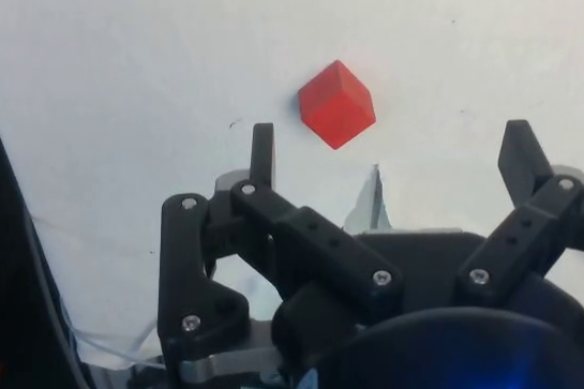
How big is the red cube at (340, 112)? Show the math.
True size ≈ 6.7 cm
Opposite edges: (313, 78), (358, 134)
Size in pixels = sqrt((358 - 313)^2 + (134 - 78)^2) = 72 px
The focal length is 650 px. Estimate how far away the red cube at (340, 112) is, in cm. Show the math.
Depth = focal length * true size / size in pixels = 650 * 6.7 / 72 = 60.5 cm
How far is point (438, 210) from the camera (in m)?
0.738
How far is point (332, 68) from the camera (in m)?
0.594
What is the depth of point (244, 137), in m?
0.656
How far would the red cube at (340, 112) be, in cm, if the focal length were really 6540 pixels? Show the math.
Depth = focal length * true size / size in pixels = 6540 * 6.7 / 72 = 608.6 cm
